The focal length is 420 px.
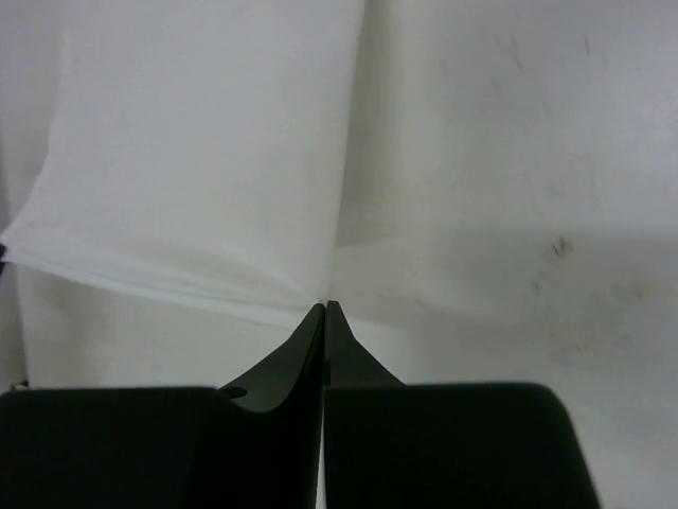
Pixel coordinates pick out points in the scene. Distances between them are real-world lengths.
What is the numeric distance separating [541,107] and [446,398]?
18.3cm

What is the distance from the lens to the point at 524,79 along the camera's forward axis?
0.18 metres

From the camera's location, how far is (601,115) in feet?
0.55

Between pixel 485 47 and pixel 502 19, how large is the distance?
1.3 cm

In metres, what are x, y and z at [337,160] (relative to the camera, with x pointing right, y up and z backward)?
(-0.002, 0.055, -0.235)

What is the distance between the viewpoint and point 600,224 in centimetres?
17.0

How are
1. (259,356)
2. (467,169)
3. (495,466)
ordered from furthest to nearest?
(259,356) > (467,169) > (495,466)

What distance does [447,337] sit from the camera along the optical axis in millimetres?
216

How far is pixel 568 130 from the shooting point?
17.4 centimetres

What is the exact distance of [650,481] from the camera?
16.8 centimetres

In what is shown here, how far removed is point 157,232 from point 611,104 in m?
0.29

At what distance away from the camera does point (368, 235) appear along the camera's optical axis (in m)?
0.24

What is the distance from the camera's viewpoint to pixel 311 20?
226 mm

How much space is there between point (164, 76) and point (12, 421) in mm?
308

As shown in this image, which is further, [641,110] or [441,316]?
[441,316]

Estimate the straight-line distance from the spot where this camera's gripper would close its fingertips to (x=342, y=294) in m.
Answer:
0.10

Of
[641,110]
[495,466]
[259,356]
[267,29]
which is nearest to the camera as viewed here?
[495,466]

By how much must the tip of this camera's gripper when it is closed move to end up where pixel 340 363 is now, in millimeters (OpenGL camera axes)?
(5, -4, 58)

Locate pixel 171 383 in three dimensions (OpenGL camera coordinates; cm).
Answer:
(-15.9, -11.7, -38.9)

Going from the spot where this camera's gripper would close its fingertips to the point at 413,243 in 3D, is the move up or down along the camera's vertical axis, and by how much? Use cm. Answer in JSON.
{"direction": "up", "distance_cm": 2.7}

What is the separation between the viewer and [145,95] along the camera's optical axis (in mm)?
304

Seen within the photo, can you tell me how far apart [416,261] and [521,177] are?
0.07 m

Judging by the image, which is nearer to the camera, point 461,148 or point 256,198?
point 461,148

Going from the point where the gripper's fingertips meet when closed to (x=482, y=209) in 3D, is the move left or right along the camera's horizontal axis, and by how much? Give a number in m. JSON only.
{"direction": "right", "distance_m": 0.073}

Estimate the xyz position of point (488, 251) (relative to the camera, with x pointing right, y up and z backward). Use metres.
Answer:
(0.071, 0.003, -0.199)

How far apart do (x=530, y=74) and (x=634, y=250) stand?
86mm

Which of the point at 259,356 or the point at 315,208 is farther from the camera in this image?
the point at 259,356
